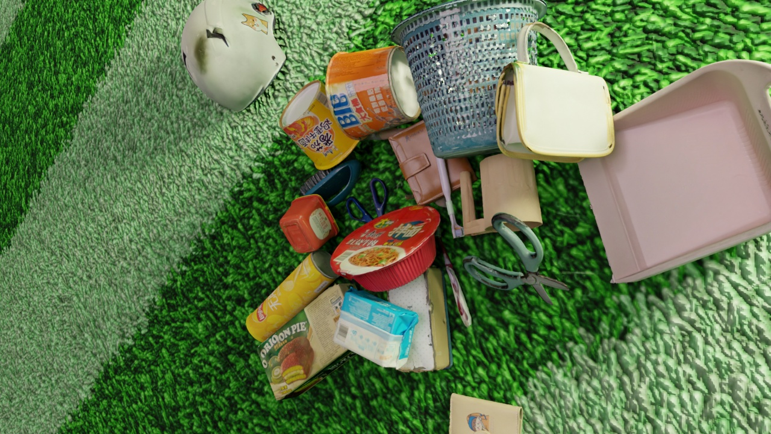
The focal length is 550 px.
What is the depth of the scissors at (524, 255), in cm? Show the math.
Edges: (463, 260), (568, 289)
True size across the line of sight ≈ 15.7 cm
Size in pixels = √((568 − 463)² + (289 − 260)²) = 109 px
Depth = focal length × true size ÷ size in pixels = 550 × 15.7 ÷ 109 = 79.2 cm
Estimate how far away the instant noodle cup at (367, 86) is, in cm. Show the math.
Edges: (339, 52), (363, 138)
True size across the line of sight ≈ 14.7 cm
Size in pixels = √((363 − 339)² + (138 − 52)²) = 89 px
Depth = focal length × true size ÷ size in pixels = 550 × 14.7 ÷ 89 = 90.8 cm
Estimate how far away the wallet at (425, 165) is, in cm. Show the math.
Edges: (409, 126), (443, 196)
True size across the line of sight ≈ 12.8 cm
Size in pixels = √((443 − 409)² + (196 − 126)²) = 78 px
Depth = focal length × true size ÷ size in pixels = 550 × 12.8 ÷ 78 = 90.3 cm
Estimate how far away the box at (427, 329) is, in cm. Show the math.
Edges: (428, 269), (443, 369)
True size across the line of sight ≈ 16.6 cm
Size in pixels = √((443 − 428)² + (369 − 269)²) = 101 px
Depth = focal length × true size ÷ size in pixels = 550 × 16.6 ÷ 101 = 90.4 cm
